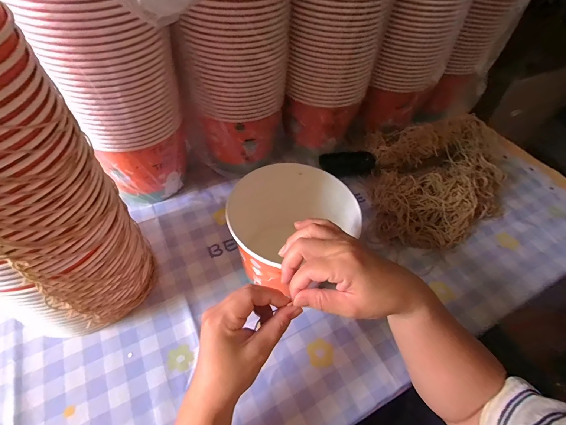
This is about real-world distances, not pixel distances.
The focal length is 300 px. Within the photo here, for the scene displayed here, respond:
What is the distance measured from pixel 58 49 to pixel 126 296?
0.292 metres

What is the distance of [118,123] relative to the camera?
0.387 meters

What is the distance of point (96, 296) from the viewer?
343 mm

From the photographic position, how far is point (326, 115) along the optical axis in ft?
1.819

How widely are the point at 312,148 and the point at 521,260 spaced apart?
0.426 metres

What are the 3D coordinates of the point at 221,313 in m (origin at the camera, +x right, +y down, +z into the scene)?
(-0.054, 0.089, 0.263)

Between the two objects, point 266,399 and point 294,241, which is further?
point 266,399

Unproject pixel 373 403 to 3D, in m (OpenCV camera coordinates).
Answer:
(0.109, 0.229, 0.357)

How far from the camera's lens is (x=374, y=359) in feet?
1.286

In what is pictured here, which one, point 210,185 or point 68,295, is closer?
point 68,295

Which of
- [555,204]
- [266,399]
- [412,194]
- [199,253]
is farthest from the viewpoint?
[555,204]

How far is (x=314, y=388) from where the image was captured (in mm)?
367

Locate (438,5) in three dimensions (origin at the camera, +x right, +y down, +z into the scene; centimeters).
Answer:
(24.8, -33.1, 47.4)

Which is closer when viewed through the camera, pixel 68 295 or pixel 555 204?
pixel 68 295

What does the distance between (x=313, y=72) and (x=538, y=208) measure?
0.535 metres

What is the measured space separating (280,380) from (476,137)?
0.603m

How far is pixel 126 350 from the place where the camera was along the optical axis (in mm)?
378

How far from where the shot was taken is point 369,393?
0.363 metres

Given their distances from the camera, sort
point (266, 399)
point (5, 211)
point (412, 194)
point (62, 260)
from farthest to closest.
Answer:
point (412, 194) > point (266, 399) > point (62, 260) > point (5, 211)

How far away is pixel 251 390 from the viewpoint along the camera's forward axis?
0.359 metres

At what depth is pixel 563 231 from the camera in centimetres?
57.4

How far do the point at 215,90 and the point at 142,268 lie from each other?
0.910 feet

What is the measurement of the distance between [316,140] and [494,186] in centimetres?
35.4
